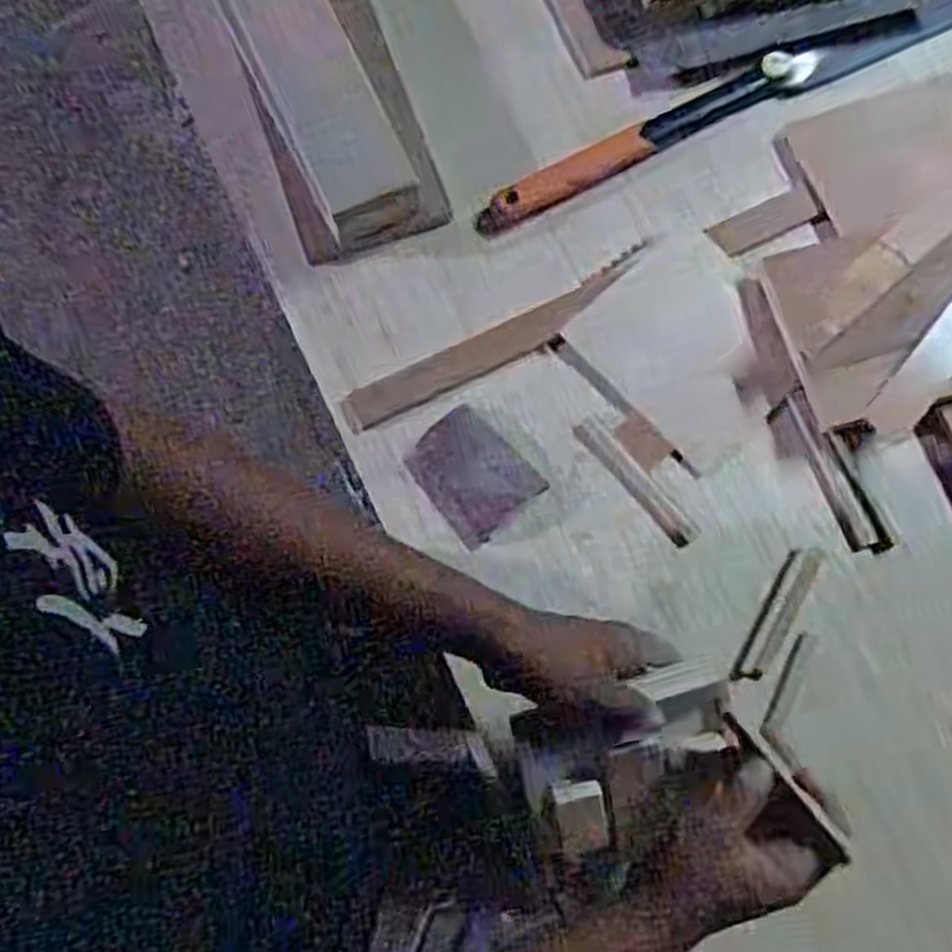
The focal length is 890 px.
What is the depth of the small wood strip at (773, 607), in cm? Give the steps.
Opposite edges: (811, 547), (745, 679)
Physical size: about 11.8 cm
Apparent size = sqrt((811 - 745)^2 + (679 - 547)^2) = 148 px
Depth = focal length * physical size / apparent size = 890 * 11.8 / 148 = 71.0 cm
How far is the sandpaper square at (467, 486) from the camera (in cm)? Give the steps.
Opposite edges: (431, 425), (512, 518)
Physical size: about 10.3 cm
Apparent size = sqrt((512 - 431)^2 + (518 - 425)^2) = 123 px
Depth = focal length * physical size / apparent size = 890 * 10.3 / 123 = 74.5 cm
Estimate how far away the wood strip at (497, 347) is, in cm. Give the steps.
Opposite edges: (340, 404), (654, 241)
Physical size: about 30.7 cm
Apparent size = sqrt((654 - 340)^2 + (404 - 241)^2) = 354 px
Depth = focal length * physical size / apparent size = 890 * 30.7 / 354 = 77.2 cm
